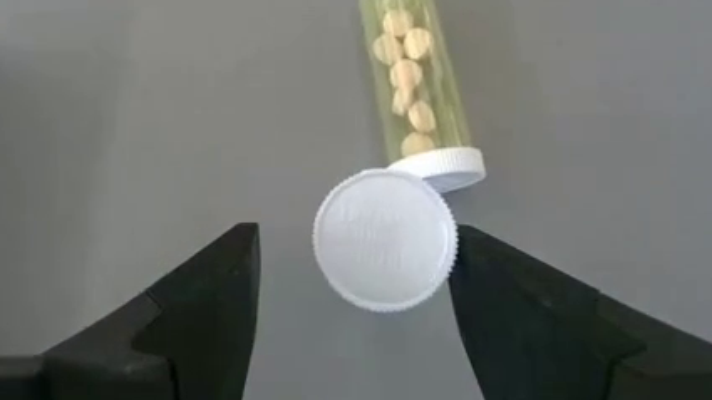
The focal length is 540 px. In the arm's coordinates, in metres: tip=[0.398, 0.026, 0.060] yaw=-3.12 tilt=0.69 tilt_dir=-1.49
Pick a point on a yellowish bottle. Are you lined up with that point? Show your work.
Yellowish bottle: at (433, 153)
Spot straight below the gripper: (356, 246)
Gap right in the picture ≈ 0.022 m
Gap up in the picture ≈ 0.029 m
Picture right, in the arm's axes = (cos(yaw), sin(yaw)) = (cos(-3.12), sin(-3.12)) = (-1.000, -0.022)
Picture up, in the arm's axes = (-sin(yaw), cos(yaw)) = (0.022, -1.000)
Move = gap right * picture right + gap up * picture up = 0.022 * (-1.000, -0.022) + 0.029 * (0.022, -1.000) = (-0.021, -0.029) m
Target = tip + move = (0.398, 0.026) + (-0.021, -0.029) = (0.377, -0.003) m
Distance to move = sqrt((-0.021)^2 + (-0.029)^2) = 0.036 m
Lined up (within 0.02 m)? 0.036 >= 0.02, so no
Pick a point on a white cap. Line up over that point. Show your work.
White cap: at (386, 231)
Spot straight below the gripper: (356, 246)
Gap right in the picture ≈ 0.005 m
Gap up in the picture ≈ 0.000 m
Picture right, in the arm's axes = (cos(yaw), sin(yaw)) = (cos(-3.12), sin(-3.12)) = (-1.000, -0.022)
Picture up, in the arm's axes = (-sin(yaw), cos(yaw)) = (0.022, -1.000)
Move = gap right * picture right + gap up * picture up = 0.005 * (-1.000, -0.022) + 0.000 * (0.022, -1.000) = (-0.005, 0.000) m
Target = tip + move = (0.398, 0.026) + (-0.005, 0.000) = (0.393, 0.026) m
Distance to move = sqrt((-0.005)^2 + 0.000^2) = 0.005 m
Already lined up (within 0.02 m)? 0.005 < 0.02, so yes
